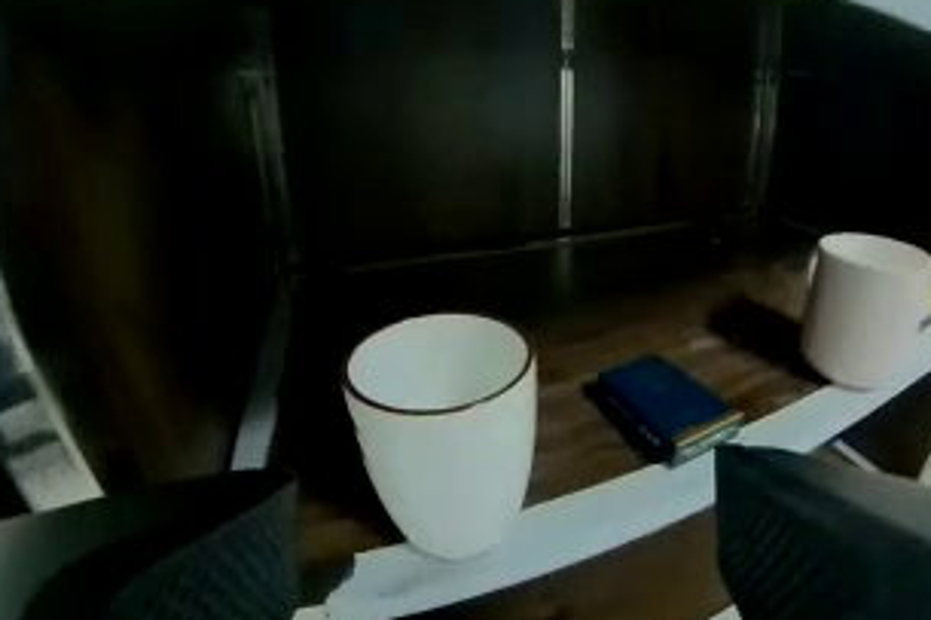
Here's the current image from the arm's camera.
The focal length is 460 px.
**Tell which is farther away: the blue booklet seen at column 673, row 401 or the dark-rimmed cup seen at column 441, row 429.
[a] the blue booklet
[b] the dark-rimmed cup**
a

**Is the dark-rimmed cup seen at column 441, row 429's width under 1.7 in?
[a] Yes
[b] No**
b

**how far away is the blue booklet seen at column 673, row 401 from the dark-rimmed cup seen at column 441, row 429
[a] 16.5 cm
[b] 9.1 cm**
a

